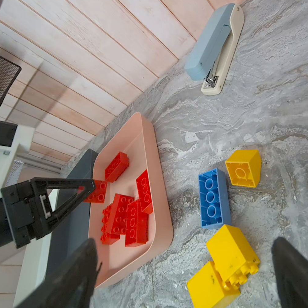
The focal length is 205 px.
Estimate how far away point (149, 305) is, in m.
0.286
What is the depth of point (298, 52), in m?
0.274
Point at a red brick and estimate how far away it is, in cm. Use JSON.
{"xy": [98, 191], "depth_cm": 32.4}
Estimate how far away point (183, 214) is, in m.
0.305
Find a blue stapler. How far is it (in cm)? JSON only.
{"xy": [214, 47], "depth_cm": 33.0}
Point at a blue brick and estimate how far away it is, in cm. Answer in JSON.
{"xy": [211, 197], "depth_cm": 26.3}
